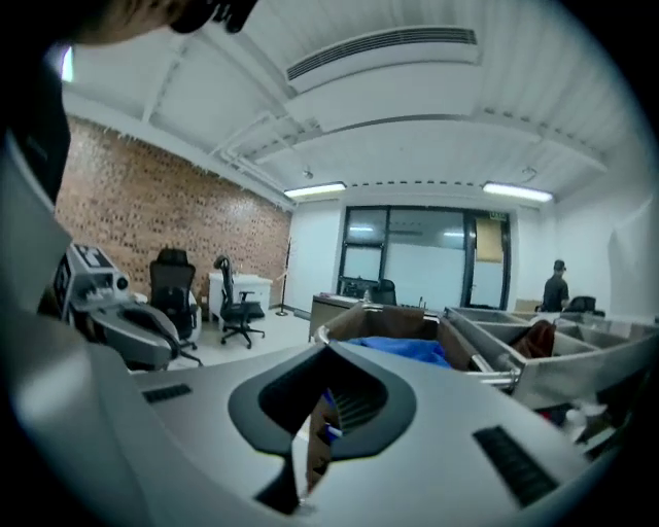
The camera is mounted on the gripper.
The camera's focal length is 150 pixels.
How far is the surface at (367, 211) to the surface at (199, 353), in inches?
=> 155.4
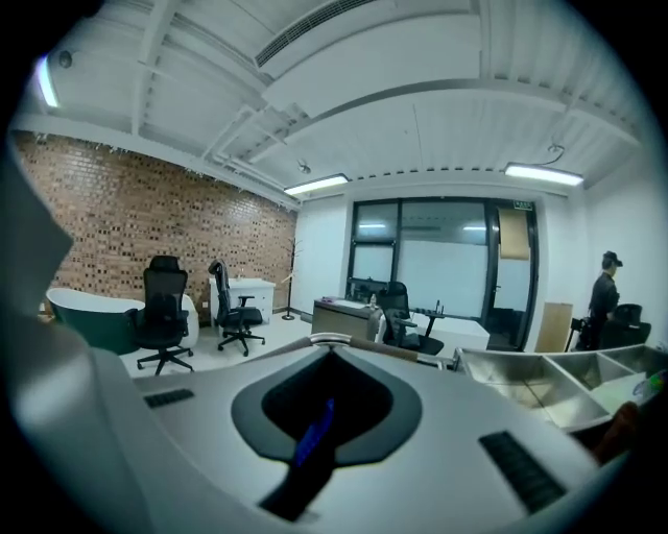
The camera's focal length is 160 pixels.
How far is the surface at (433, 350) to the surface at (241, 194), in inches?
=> 148.5
